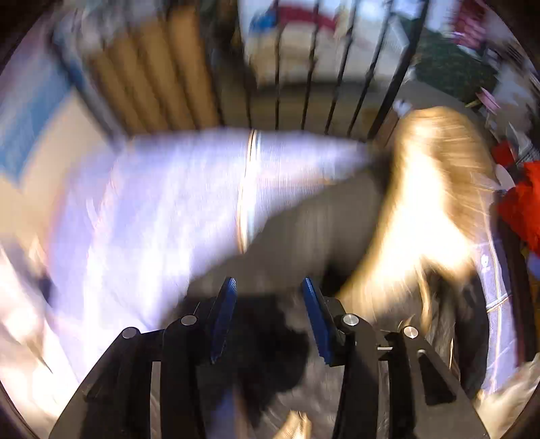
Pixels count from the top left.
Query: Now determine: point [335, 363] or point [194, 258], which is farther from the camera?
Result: point [194, 258]
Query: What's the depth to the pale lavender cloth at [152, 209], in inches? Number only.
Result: 13.3
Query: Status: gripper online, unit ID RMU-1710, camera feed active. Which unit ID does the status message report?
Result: The status message reports unit ID RMU-1710.
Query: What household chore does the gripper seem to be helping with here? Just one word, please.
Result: Laundry
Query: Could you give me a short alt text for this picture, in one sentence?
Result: A blurry view of a blue-tipped gripper above dark and tan items lying on a pale lavender surface.
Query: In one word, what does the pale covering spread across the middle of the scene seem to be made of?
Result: Fabric
